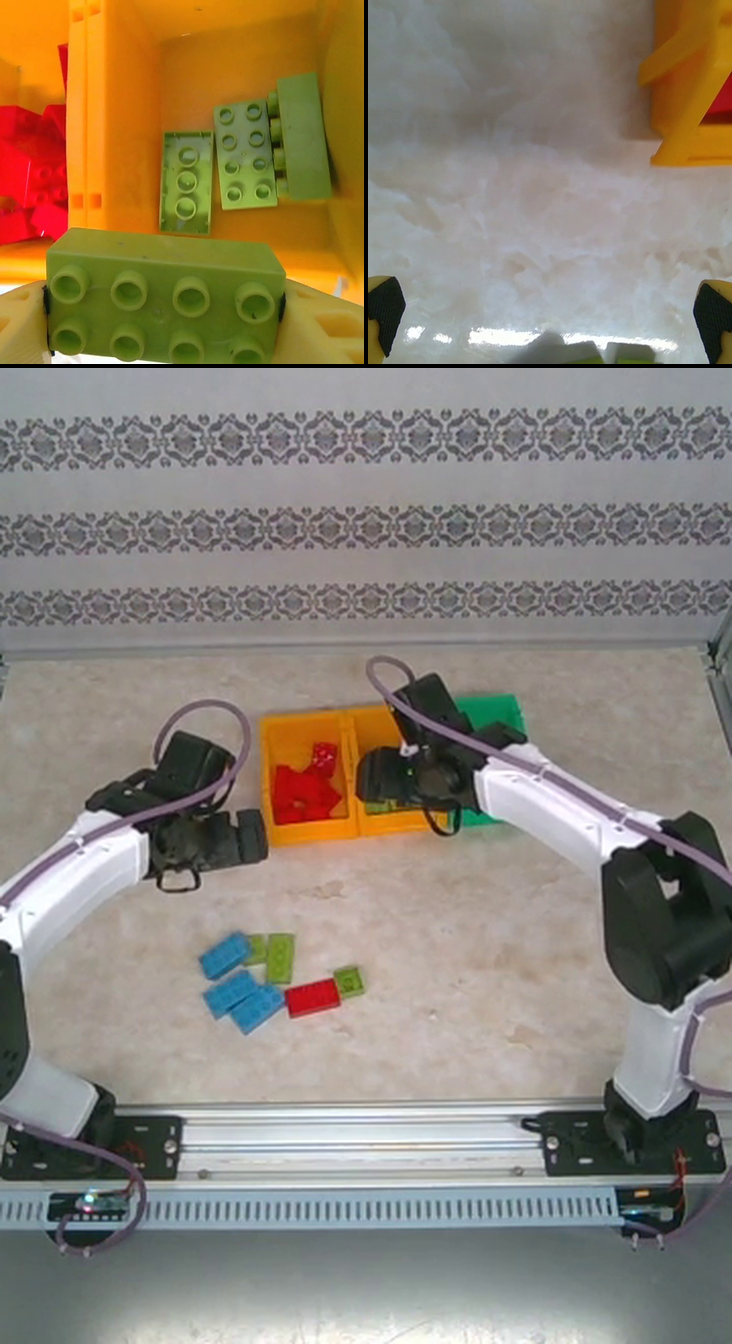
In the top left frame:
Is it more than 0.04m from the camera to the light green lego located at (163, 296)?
Yep.
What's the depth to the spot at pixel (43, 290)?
About 0.079m.
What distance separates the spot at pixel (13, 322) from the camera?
About 0.063m.
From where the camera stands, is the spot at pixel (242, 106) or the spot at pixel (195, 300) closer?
The spot at pixel (195, 300).
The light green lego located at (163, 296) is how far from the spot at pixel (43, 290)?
About 0.034m.
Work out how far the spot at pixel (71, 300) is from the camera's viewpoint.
About 0.075m.
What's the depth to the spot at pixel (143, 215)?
About 0.166m.
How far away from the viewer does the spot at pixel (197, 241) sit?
About 0.085m.
